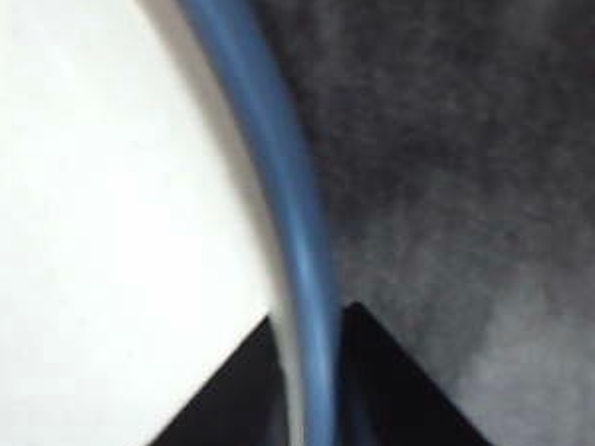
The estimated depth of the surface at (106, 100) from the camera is 14.3 cm.
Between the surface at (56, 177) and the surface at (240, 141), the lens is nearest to the surface at (240, 141).
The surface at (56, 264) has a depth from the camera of 16.5 cm.
